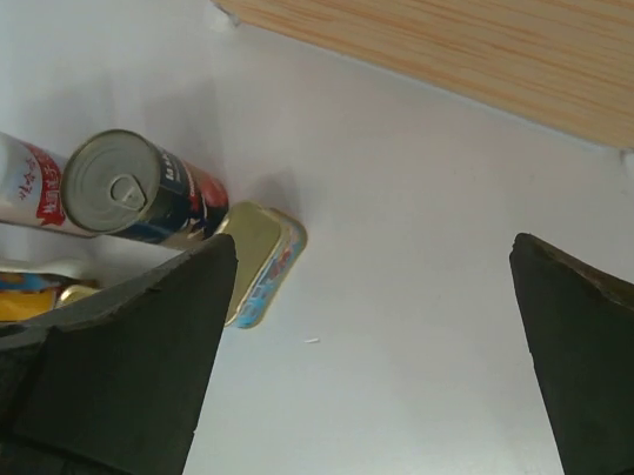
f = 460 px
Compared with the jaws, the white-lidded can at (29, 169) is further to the left in the image.
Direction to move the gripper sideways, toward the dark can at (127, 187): left.
